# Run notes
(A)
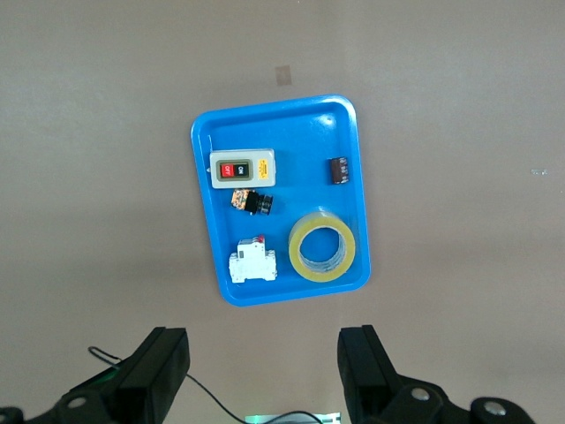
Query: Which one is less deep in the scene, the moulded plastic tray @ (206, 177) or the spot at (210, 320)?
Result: the moulded plastic tray @ (206, 177)
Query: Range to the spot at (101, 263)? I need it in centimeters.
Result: approximately 60.6 centimeters
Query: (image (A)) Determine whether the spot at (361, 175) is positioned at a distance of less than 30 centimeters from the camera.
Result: no
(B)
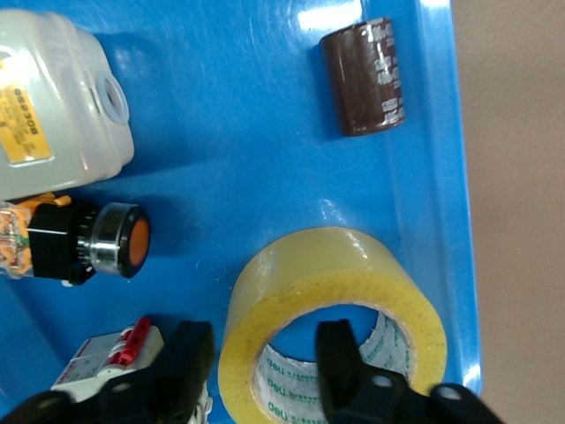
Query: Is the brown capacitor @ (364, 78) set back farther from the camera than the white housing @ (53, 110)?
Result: yes
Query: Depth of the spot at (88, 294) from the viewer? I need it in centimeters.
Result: approximately 19.2 centimeters
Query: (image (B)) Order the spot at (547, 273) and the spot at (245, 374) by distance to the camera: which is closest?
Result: the spot at (245, 374)
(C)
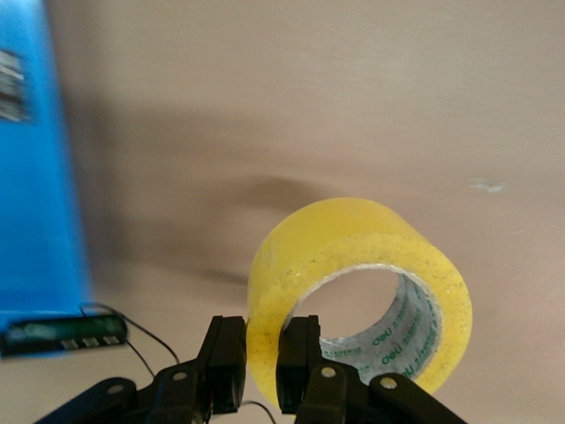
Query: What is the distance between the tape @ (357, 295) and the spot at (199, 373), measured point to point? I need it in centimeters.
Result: approximately 22.8 centimeters
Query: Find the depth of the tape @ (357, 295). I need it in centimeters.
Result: approximately 31.6 centimeters
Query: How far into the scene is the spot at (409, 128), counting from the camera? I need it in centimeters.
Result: approximately 26.5 centimeters
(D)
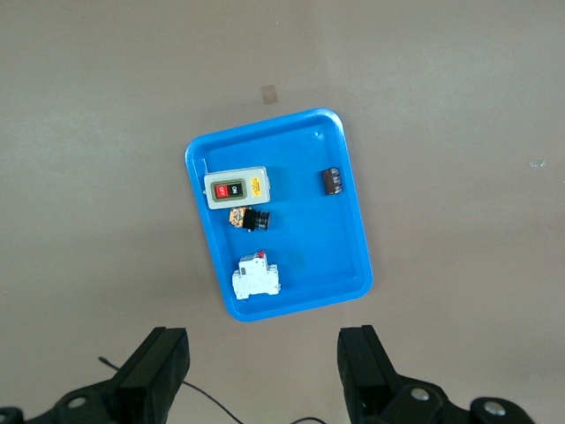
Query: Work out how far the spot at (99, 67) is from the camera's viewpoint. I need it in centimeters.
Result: approximately 56.4 centimeters
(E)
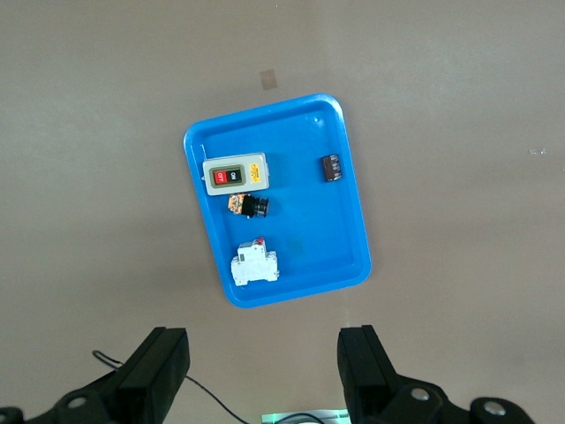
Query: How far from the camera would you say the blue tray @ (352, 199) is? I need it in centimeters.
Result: approximately 57.5 centimeters
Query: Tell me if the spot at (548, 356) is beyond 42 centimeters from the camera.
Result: yes
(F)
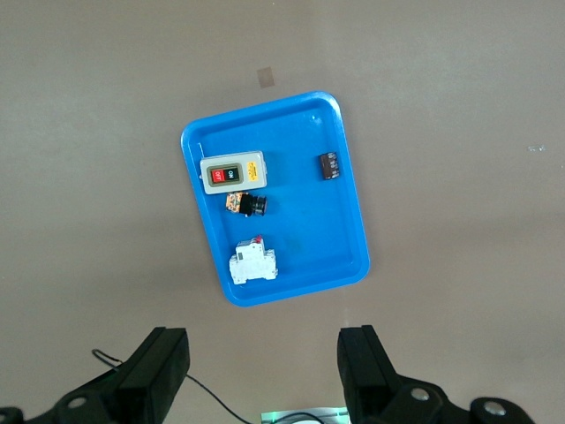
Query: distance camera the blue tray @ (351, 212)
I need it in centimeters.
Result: approximately 58.4 centimeters
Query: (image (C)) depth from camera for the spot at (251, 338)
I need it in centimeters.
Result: approximately 14.9 centimeters
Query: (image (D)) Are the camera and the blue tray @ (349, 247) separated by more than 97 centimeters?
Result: no
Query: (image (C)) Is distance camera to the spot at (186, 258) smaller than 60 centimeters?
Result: yes
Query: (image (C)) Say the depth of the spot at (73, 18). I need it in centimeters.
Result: approximately 22.2 centimeters
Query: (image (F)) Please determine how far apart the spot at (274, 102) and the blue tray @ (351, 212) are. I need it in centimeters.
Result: approximately 22.0 centimeters
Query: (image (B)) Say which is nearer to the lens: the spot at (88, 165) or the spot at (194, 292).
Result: the spot at (88, 165)
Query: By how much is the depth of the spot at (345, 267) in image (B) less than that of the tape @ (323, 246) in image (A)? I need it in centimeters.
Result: 46.6 centimeters
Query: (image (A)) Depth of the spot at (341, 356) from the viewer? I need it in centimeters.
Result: approximately 16.7 centimeters
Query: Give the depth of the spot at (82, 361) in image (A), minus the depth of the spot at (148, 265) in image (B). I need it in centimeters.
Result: 45.6 centimeters
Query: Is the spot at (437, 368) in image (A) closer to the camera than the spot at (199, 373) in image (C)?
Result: no
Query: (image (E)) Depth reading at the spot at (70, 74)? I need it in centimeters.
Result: approximately 56.3 centimeters
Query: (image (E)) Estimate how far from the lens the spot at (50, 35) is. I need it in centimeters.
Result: approximately 55.0 centimeters
